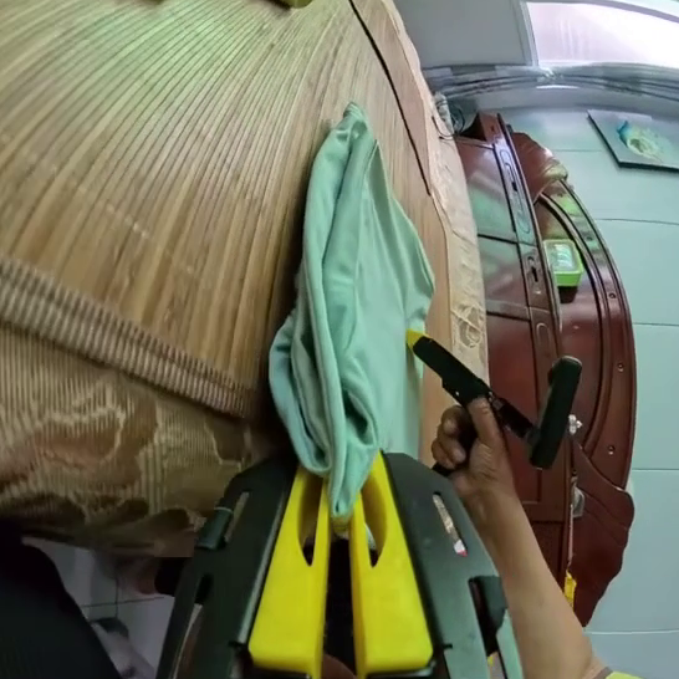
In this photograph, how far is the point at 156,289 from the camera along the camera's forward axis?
21.2 cm

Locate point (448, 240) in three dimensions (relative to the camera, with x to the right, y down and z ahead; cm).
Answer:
(60.7, -58.7, 197.0)

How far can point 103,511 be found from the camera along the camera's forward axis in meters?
0.184

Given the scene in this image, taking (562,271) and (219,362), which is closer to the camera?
(219,362)

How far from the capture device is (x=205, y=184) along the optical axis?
10.65 inches

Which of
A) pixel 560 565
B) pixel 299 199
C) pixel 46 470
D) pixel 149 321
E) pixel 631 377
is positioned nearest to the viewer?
pixel 46 470

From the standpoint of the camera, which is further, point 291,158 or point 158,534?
point 291,158

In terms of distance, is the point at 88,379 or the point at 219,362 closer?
the point at 88,379

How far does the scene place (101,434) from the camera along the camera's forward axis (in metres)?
0.170

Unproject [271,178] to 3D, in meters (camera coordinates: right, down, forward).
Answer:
(-0.070, -0.175, 0.363)

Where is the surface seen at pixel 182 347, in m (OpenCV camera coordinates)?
(-0.104, 0.001, 0.222)

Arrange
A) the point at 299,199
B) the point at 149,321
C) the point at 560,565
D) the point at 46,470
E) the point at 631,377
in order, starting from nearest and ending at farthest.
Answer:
the point at 46,470, the point at 149,321, the point at 299,199, the point at 560,565, the point at 631,377

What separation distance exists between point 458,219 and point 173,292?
7.394ft

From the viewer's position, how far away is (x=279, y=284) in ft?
1.129

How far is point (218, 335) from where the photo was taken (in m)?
0.256

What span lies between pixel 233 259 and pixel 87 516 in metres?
0.223

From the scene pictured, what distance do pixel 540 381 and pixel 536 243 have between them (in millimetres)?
1133

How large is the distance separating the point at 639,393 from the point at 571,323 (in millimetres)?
688

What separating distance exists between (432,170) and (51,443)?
2079mm

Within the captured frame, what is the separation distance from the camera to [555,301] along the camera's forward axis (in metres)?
2.091

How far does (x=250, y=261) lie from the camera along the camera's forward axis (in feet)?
1.008

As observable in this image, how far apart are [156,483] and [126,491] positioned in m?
0.022

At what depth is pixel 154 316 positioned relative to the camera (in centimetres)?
20.7
